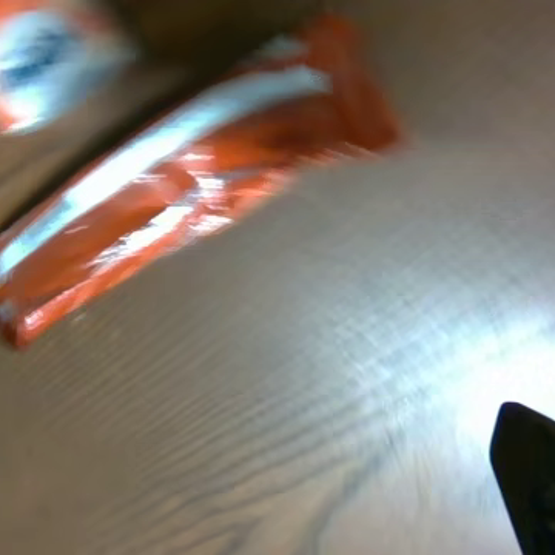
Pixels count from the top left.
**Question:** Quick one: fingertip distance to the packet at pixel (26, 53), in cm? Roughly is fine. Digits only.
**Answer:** 15

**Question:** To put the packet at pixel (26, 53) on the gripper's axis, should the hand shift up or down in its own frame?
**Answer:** up

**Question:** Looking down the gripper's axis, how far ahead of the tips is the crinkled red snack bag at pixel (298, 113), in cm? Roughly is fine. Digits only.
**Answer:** 11

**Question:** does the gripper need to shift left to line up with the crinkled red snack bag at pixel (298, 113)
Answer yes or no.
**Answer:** no

